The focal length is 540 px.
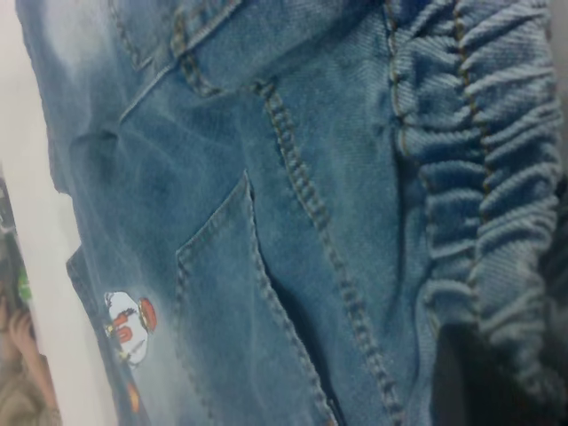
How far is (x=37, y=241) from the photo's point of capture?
737 mm

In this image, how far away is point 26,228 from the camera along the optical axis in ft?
2.58
